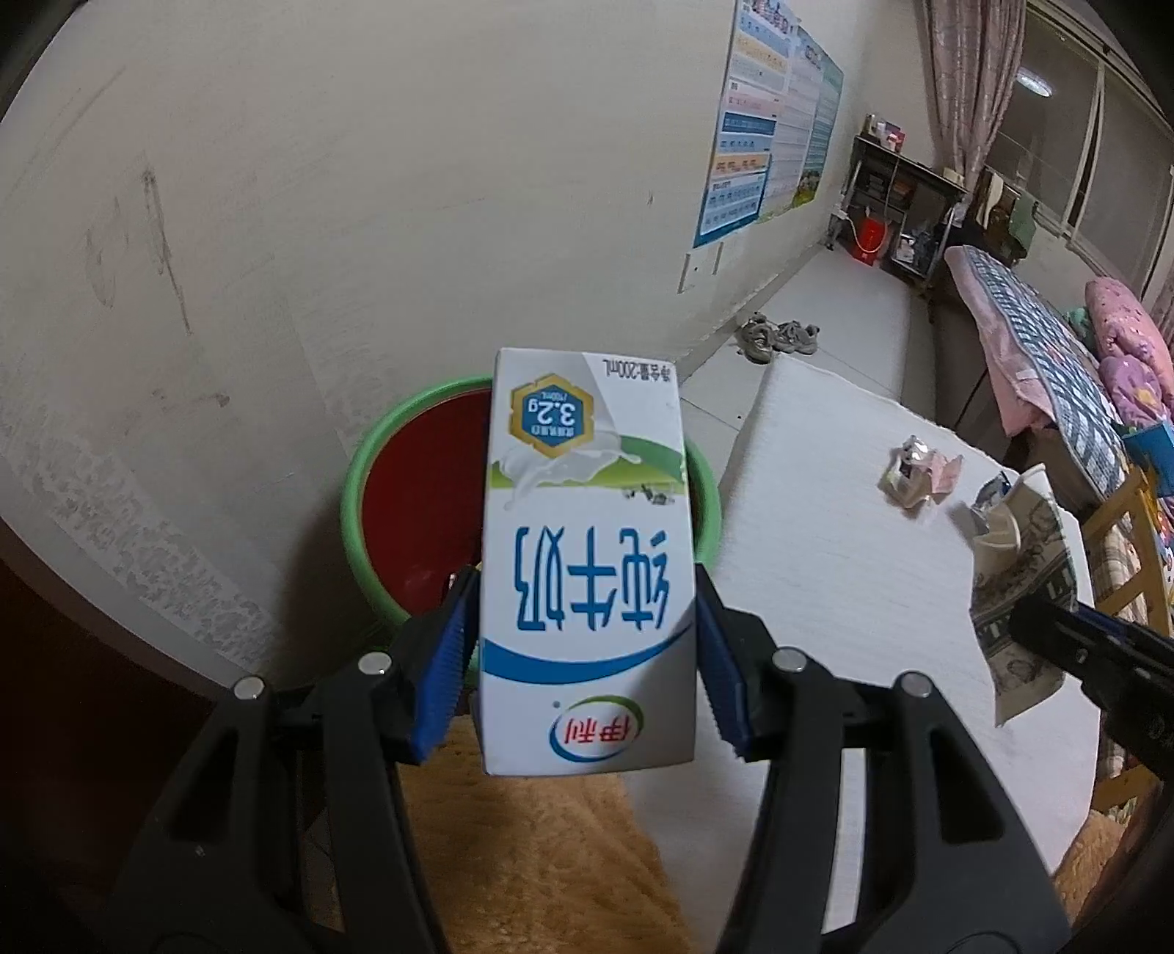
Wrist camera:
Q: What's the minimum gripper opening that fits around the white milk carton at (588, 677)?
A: That'd be about 4.9 centimetres.
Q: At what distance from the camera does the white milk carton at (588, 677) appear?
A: Roughly 9.2 centimetres from the viewpoint.
